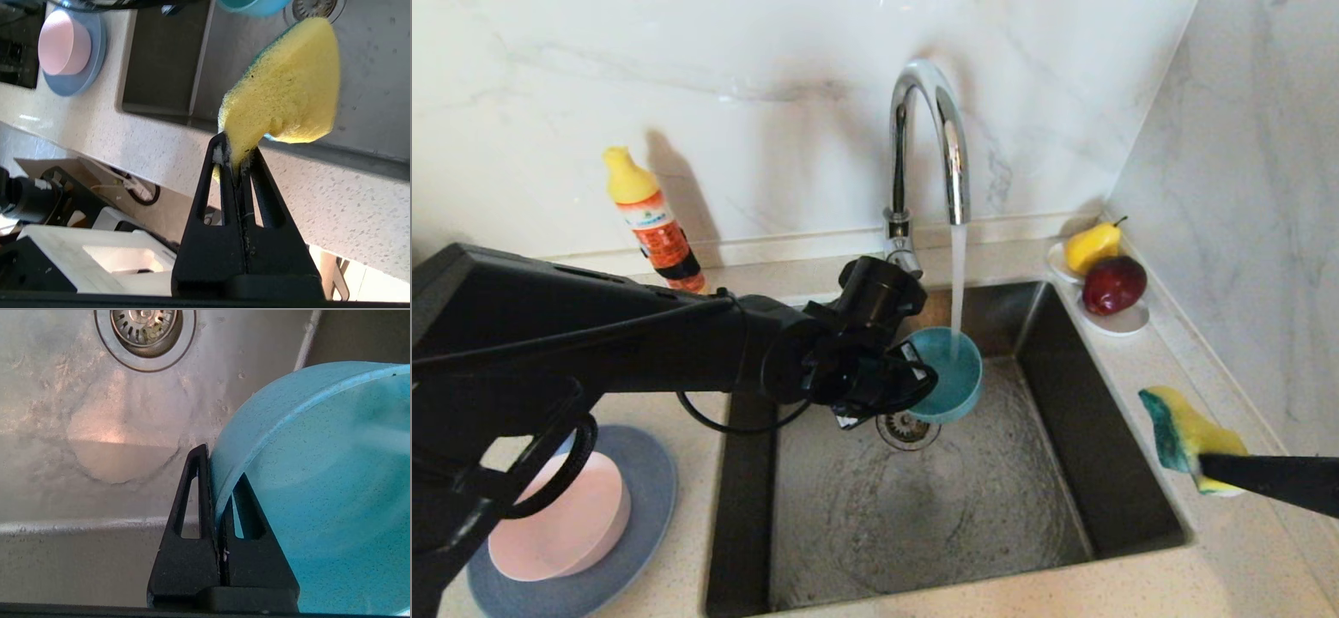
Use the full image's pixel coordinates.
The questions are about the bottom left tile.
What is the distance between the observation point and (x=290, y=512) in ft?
0.54

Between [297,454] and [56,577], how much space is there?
11.10 inches

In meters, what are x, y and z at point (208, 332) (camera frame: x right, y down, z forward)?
(0.004, -0.160, 0.340)

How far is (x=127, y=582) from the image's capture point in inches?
12.20

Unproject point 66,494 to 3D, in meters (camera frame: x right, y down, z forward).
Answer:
(-0.165, 0.036, 0.318)

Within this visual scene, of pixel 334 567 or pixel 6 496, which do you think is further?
pixel 6 496

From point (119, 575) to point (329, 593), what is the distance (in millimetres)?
243

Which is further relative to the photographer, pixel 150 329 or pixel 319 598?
pixel 150 329

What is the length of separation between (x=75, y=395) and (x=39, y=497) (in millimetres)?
124

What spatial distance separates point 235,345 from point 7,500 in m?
0.33

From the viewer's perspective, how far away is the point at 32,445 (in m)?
0.28

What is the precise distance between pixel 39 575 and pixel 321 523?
0.29 m

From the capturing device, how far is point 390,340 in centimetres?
30.2

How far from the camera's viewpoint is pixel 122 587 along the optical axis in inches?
11.93

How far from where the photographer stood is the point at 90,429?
12.14 inches

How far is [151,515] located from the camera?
0.39 meters

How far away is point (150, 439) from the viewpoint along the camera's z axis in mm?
351

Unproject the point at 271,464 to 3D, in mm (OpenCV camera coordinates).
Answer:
(36, 1, 154)

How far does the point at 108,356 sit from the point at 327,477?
0.825 feet

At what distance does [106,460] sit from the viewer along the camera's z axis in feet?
1.08
